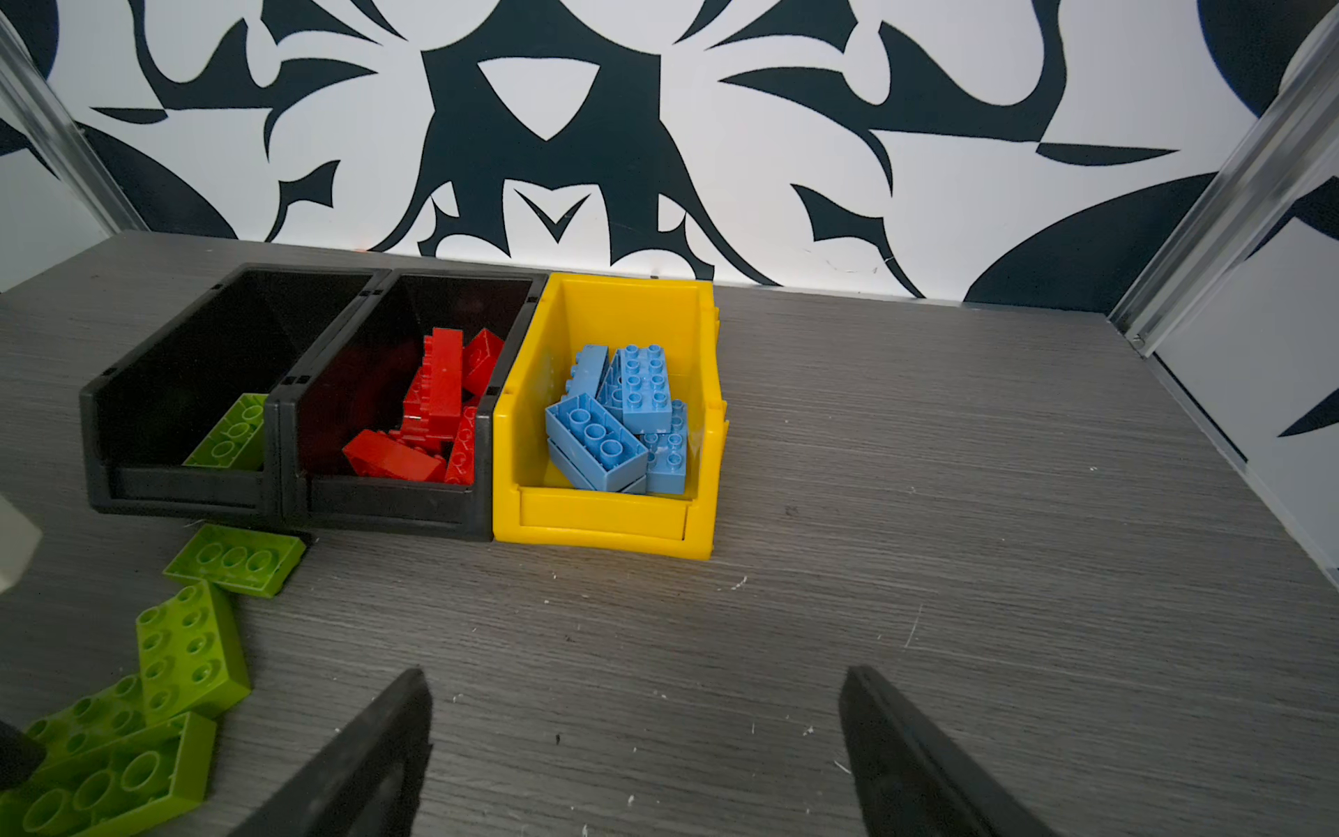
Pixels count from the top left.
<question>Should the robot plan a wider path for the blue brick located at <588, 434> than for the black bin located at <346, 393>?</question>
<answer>no</answer>
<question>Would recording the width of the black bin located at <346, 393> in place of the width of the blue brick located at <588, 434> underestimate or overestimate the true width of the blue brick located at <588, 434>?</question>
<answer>overestimate</answer>
